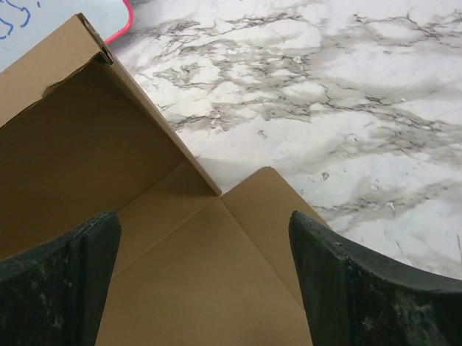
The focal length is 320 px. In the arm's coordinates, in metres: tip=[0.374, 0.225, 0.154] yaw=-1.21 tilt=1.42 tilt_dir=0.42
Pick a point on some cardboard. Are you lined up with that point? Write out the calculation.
Cardboard: pixel (183, 307)
Where the gripper would land if lowered straight down: (265, 284)
Gap right in the image ~ -0.074 m
Gap up in the image ~ -0.014 m
Image right, in the arm's axes = (cos(yaw), sin(yaw)) = (cos(-1.21), sin(-1.21)) = (0.353, -0.936)
Image up, in the arm's axes = (-sin(yaw), cos(yaw)) = (0.936, 0.353)
Move = gap right * image right + gap up * image up = -0.074 * (0.353, -0.936) + (-0.014) * (0.936, 0.353) = (-0.039, 0.064) m
Goal = tip + move = (0.374, 0.225) + (-0.039, 0.064) = (0.335, 0.289) m
Distance to move = sqrt((-0.039)**2 + 0.064**2) = 0.075 m
Lined up (within 0.02 m)? 0.075 >= 0.02, so no
